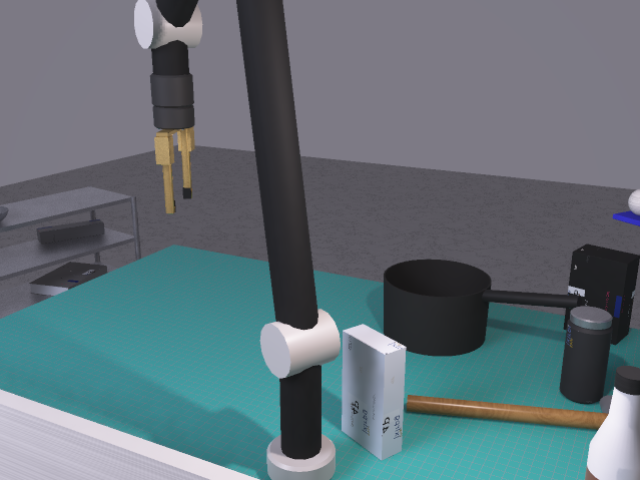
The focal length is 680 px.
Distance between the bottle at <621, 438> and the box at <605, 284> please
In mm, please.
Roughly 603 millimetres
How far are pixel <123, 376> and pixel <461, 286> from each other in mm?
Roughly 661 millimetres
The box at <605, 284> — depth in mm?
Roughly 1234 millimetres
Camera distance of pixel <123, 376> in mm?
Roughly 1142 millimetres
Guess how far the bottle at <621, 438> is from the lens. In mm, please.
Roughly 684 millimetres
